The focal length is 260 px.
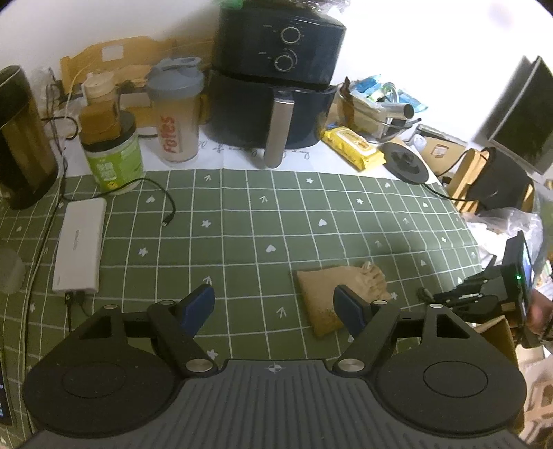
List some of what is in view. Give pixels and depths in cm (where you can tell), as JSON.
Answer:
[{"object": "kettle", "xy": [21, 138]}, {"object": "white power bank", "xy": [81, 242], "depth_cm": 30.6}, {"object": "dark air fryer", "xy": [277, 86], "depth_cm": 39.7}, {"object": "shaker bottle", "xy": [175, 111], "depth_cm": 34.4}, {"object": "green jar", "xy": [112, 159], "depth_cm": 32.8}]

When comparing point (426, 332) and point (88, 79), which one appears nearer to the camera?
point (426, 332)

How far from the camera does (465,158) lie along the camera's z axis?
529 millimetres

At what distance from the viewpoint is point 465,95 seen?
0.750 m

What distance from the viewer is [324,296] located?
0.337 m

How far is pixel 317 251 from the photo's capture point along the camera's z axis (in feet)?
1.323

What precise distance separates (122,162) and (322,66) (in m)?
0.389

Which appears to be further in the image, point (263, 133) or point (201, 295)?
point (263, 133)

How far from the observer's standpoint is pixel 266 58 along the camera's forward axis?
368 millimetres

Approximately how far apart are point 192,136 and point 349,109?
372 mm

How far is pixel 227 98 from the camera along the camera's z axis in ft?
1.358

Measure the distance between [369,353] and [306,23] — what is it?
45.9 cm

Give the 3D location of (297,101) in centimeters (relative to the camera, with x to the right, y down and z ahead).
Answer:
(4.1, -23.0, 41.3)

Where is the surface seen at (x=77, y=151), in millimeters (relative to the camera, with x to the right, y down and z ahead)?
(-438, -176, 429)

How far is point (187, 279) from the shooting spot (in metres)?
0.337

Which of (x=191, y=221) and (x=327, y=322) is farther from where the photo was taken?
(x=191, y=221)

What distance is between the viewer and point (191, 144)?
42.5 centimetres

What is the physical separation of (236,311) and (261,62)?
0.402m
